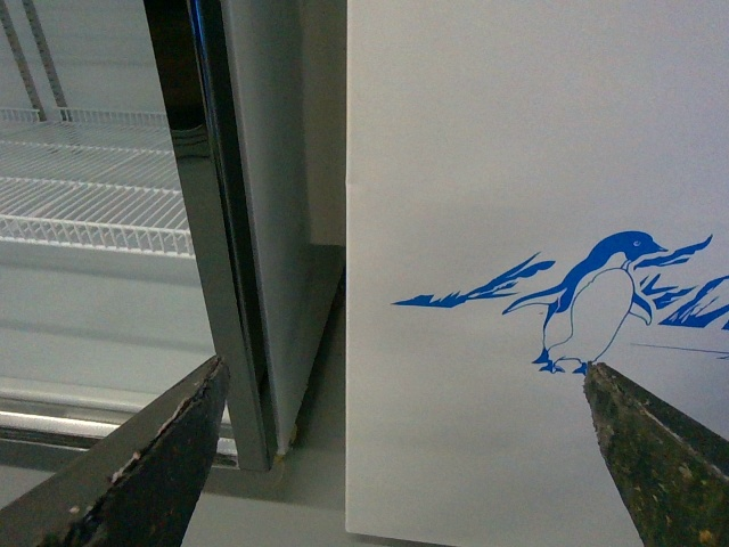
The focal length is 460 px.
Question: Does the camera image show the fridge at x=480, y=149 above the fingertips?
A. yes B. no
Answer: A. yes

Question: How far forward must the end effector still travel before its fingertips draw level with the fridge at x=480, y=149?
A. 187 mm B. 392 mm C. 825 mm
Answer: A. 187 mm

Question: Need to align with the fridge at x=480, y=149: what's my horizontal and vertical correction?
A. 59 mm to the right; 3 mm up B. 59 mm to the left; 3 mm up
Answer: A. 59 mm to the right; 3 mm up

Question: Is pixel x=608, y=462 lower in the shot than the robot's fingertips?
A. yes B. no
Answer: A. yes

